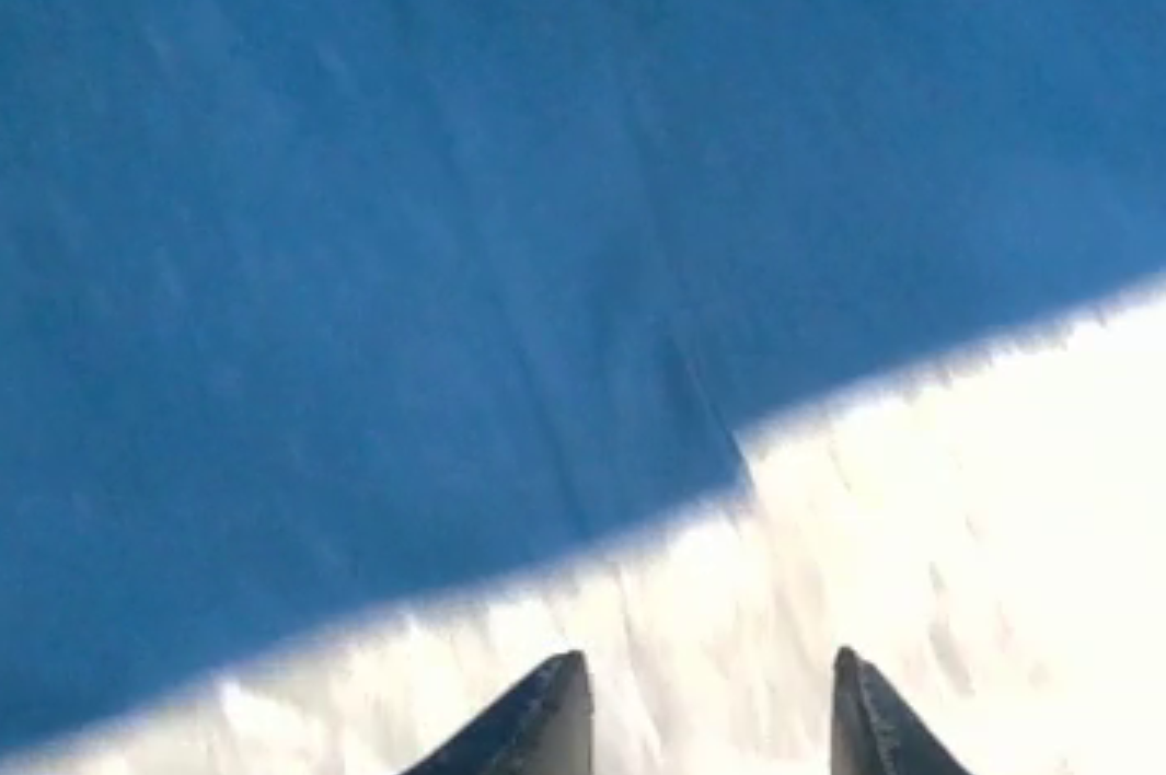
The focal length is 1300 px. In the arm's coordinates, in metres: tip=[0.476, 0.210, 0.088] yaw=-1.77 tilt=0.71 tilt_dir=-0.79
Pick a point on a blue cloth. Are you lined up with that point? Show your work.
Blue cloth: at (270, 192)
Spot straight below the gripper: (546, 531)
Offset right in the picture ≈ -0.036 m
Offset up in the picture ≈ 0.054 m
Picture right, in the arm's axes = (cos(yaw), sin(yaw)) = (cos(-1.77), sin(-1.77)) = (-0.198, -0.980)
Picture up, in the arm's axes = (-sin(yaw), cos(yaw)) = (0.980, -0.198)
Move = offset right × picture right + offset up × picture up = -0.036 × (-0.198, -0.980) + 0.054 × (0.980, -0.198) = (0.060, 0.025) m
Target = tip + move = (0.476, 0.210) + (0.060, 0.025) = (0.536, 0.235) m
Distance to move = √(0.060² + 0.025²) = 0.065 m
Lined up (within 0.02 m)? 0.065 ≥ 0.02, so no
